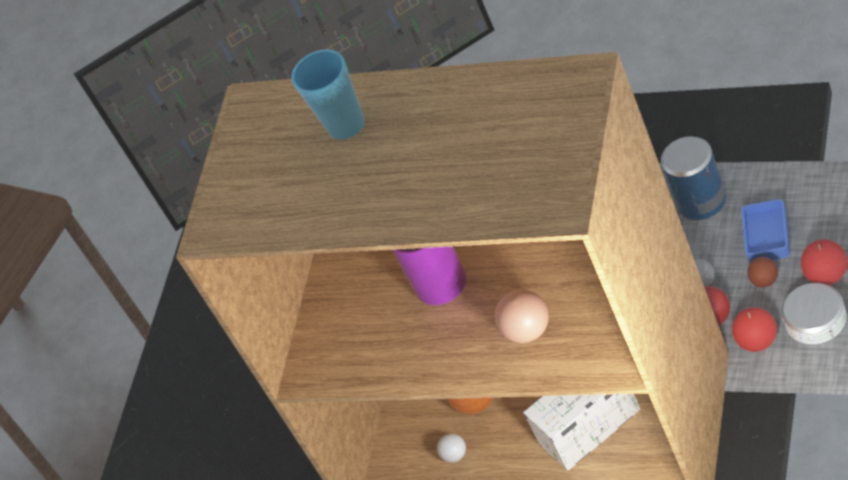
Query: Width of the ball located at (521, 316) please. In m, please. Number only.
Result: 0.06
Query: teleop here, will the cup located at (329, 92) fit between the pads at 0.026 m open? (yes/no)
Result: No
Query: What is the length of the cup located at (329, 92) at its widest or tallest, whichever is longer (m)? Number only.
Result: 0.11
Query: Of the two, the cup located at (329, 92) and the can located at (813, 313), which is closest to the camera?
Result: cup
